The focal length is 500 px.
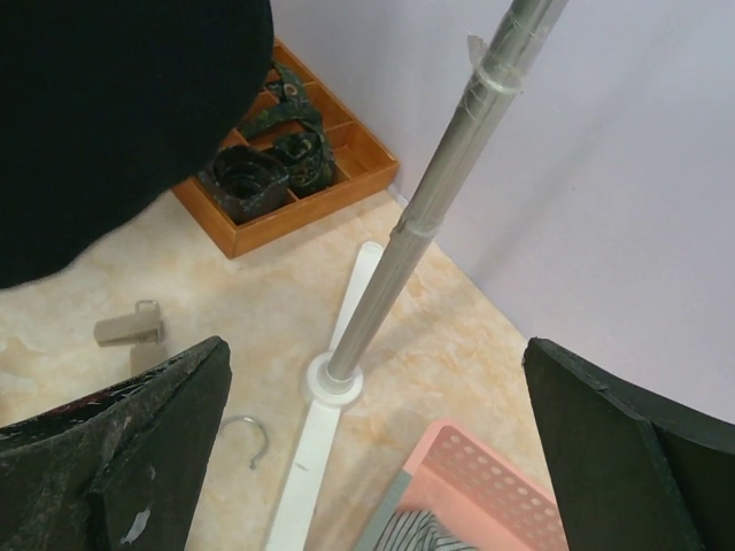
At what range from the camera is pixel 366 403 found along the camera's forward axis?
1.655 feet

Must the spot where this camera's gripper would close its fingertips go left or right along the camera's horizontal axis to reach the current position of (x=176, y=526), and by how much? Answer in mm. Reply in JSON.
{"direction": "left", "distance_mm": 46}

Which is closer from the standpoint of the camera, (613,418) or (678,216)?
(613,418)

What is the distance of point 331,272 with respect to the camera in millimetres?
583

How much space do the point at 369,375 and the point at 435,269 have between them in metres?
0.19

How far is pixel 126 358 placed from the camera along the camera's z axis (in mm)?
451

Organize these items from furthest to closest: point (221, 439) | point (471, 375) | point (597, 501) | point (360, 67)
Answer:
1. point (360, 67)
2. point (471, 375)
3. point (221, 439)
4. point (597, 501)

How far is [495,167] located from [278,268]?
0.27 meters

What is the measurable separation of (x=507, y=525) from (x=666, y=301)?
0.28m

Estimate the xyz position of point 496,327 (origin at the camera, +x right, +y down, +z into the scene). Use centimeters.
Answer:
(16.4, 6.6, 62.2)

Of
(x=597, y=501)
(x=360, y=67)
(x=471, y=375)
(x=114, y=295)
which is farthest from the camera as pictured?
(x=360, y=67)

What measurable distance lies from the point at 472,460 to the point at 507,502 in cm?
5.5

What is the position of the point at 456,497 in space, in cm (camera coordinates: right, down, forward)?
(8.6, 21.5, 47.3)

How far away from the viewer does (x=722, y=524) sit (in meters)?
0.06

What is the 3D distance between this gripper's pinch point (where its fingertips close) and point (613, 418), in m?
0.07

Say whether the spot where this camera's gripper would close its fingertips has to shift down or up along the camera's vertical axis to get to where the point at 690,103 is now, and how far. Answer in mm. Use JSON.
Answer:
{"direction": "up", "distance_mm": 169}

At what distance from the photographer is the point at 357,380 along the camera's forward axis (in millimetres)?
499

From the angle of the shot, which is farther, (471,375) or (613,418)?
(471,375)

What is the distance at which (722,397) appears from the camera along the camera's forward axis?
48.4 cm

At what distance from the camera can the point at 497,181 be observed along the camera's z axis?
0.57m

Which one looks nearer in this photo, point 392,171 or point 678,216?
point 678,216

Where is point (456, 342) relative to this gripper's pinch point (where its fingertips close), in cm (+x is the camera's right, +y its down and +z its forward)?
(10.2, 5.8, 43.7)

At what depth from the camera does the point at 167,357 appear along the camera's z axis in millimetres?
462

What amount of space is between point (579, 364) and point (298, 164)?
0.49 metres

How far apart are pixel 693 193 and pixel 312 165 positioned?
1.282ft

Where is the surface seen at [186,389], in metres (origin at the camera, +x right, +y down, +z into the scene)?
(-0.042, 0.026, 0.116)

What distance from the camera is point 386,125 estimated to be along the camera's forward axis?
2.167 feet
